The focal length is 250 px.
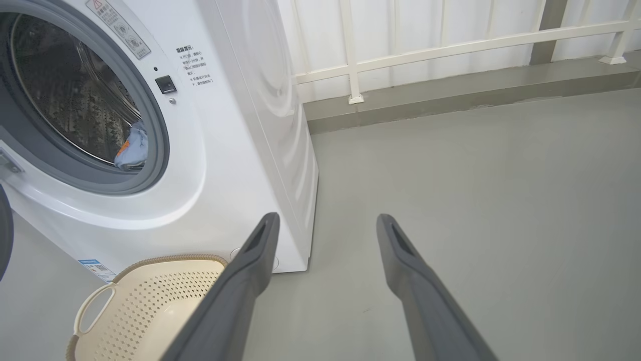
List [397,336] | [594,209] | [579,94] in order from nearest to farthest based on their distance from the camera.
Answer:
[397,336] → [594,209] → [579,94]

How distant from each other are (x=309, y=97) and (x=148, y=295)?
95.9 cm

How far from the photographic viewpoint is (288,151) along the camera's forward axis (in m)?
0.519

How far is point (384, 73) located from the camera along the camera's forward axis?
44.79 inches

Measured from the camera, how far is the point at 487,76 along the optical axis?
104.1cm

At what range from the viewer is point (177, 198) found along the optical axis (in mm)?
449

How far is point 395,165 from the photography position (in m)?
0.799

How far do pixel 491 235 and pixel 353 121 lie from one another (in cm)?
68.1

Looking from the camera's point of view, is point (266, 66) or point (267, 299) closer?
point (266, 66)

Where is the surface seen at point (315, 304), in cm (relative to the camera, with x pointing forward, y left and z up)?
(49.5, 0.9, -25.4)

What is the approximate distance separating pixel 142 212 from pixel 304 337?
0.399m

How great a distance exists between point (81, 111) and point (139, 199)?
295 millimetres

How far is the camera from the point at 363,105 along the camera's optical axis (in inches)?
42.47

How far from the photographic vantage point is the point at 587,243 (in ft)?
1.508

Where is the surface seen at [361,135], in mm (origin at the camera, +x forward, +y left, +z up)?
(997, -170, 180)

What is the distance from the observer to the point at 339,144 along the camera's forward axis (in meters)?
0.977

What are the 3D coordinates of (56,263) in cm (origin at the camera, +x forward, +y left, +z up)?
(78.1, 89.7, -28.6)

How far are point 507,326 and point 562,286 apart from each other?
0.134 meters

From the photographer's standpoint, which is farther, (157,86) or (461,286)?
(461,286)

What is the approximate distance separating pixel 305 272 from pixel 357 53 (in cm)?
91.1

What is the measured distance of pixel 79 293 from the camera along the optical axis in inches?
25.93

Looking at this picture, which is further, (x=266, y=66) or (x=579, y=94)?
(x=579, y=94)

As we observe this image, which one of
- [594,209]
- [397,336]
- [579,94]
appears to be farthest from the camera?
[579,94]
